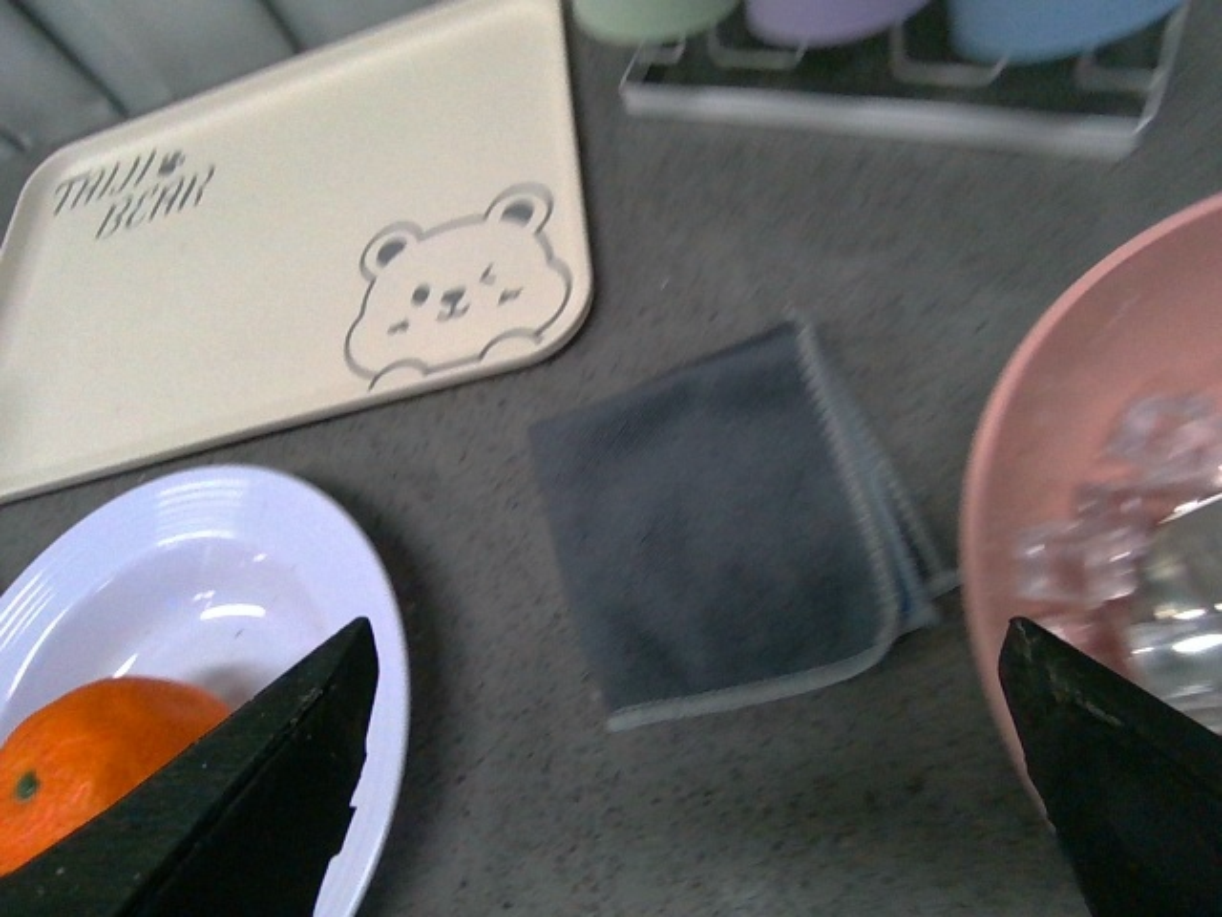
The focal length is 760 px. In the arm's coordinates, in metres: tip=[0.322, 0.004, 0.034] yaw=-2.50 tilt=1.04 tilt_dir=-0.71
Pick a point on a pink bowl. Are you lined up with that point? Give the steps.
Pink bowl: at (1131, 333)
Going straight down, the gripper lands at: (808, 769)
Gap right in the picture: about 0.096 m
Gap up in the picture: about 0.092 m
Picture right, in the arm's axes = (cos(yaw), sin(yaw)) = (cos(-2.50), sin(-2.50)) = (-0.801, -0.598)
Picture up, in the arm's axes = (-sin(yaw), cos(yaw)) = (0.598, -0.801)
Move = gap right * picture right + gap up * picture up = 0.096 * (-0.801, -0.598) + 0.092 * (0.598, -0.801) = (-0.022, -0.131) m
Goal = tip + move = (0.322, 0.004) + (-0.022, -0.131) = (0.300, -0.127) m
Distance to move = sqrt((-0.022)^2 + (-0.131)^2) = 0.133 m
Lined up (within 0.02 m)? 0.133 >= 0.02, so no
